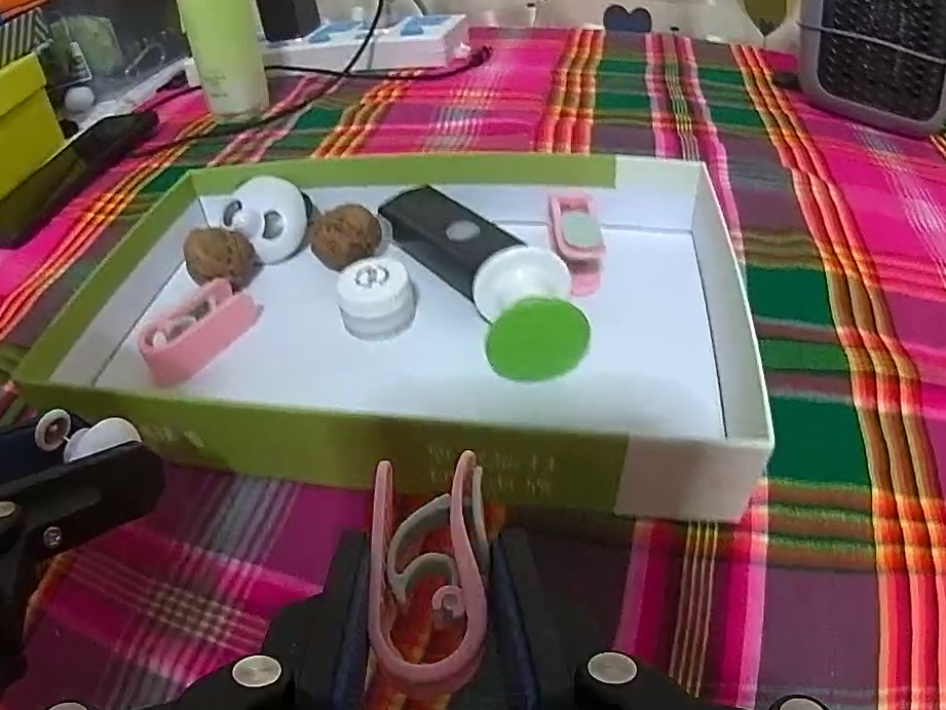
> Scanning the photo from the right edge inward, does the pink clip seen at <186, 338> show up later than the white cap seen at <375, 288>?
Yes.
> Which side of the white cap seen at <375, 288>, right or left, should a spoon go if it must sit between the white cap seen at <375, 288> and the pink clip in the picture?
Left.
